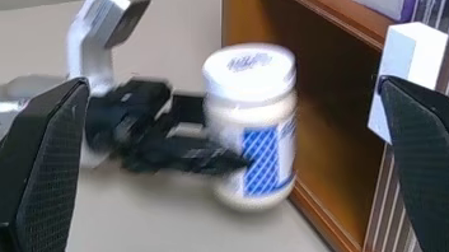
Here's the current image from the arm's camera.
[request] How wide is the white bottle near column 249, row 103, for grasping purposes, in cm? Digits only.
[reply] 5.5
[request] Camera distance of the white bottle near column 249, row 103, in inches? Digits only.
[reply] 11.8
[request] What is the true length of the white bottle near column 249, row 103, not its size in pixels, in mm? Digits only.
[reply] 109
